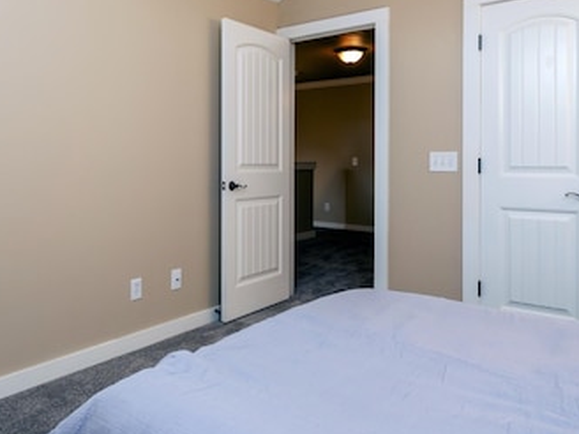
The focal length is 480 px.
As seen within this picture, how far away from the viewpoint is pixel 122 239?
106 inches

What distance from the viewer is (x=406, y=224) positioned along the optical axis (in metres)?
3.29

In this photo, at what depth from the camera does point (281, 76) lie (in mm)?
3570

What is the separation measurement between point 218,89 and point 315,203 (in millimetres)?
4984

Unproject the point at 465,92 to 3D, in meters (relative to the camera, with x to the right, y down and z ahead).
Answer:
(1.05, -0.77, 3.00)

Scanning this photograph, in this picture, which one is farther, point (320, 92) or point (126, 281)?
point (320, 92)

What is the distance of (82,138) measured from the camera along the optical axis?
240 centimetres

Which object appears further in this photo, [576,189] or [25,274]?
[576,189]

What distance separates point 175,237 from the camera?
3028mm

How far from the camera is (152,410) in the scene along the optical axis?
1.01 metres

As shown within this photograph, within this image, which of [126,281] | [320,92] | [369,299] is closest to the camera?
[369,299]

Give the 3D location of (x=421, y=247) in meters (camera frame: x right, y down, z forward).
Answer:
(0.82, 0.18, 3.26)

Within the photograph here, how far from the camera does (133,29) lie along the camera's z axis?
260cm

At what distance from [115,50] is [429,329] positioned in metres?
2.10

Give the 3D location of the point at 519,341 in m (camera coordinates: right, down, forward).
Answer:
(0.64, 0.34, 1.49)

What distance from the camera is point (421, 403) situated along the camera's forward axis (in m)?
1.09

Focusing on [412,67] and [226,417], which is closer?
[226,417]

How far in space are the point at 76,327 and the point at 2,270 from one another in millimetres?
527

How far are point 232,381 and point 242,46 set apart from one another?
2.57 metres

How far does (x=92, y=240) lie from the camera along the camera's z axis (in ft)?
8.27

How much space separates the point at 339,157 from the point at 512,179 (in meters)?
4.95

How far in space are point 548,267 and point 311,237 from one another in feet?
13.4

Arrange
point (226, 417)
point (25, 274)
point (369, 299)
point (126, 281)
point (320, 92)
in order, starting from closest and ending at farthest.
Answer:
point (226, 417) < point (369, 299) < point (25, 274) < point (126, 281) < point (320, 92)
